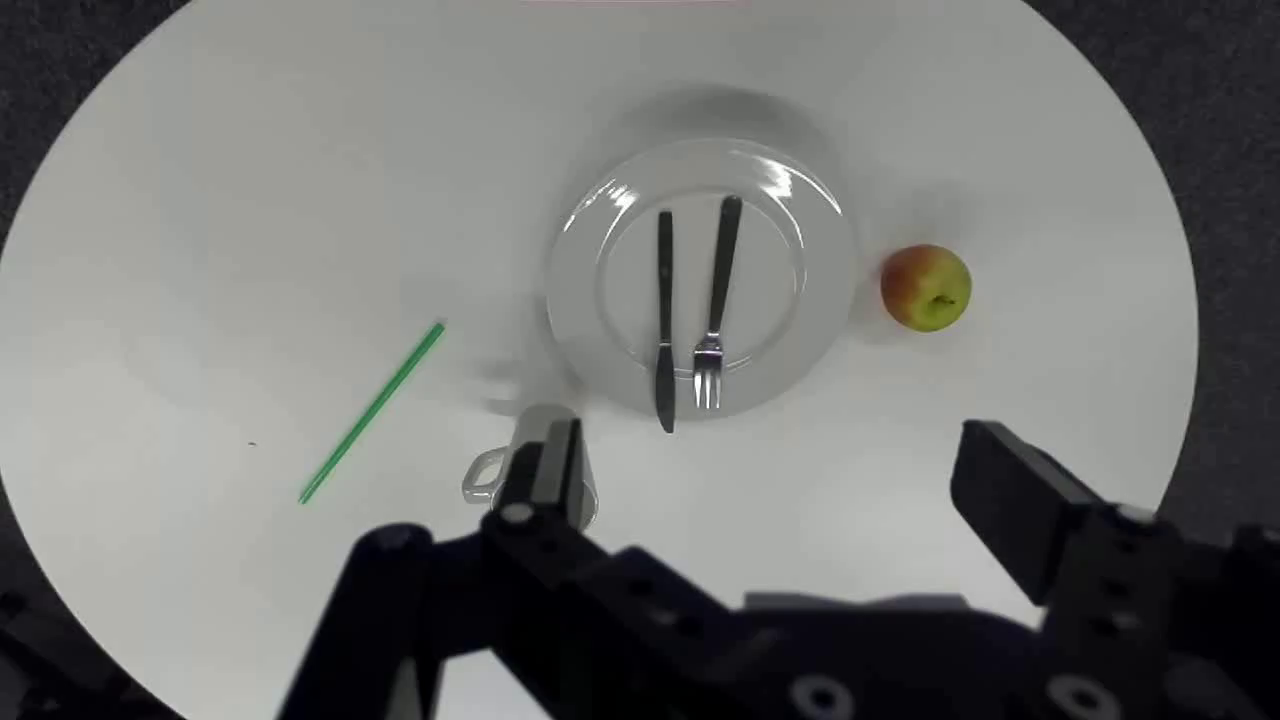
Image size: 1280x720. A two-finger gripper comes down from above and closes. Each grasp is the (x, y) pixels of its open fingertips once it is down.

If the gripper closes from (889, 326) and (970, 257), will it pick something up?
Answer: Yes

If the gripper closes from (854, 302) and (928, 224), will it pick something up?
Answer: No

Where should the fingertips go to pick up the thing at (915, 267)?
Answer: [[891, 328], [961, 241]]

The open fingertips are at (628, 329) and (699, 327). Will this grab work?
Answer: No

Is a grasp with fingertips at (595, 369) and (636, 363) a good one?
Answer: No

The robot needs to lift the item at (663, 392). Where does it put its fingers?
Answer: [[644, 384], [687, 383]]

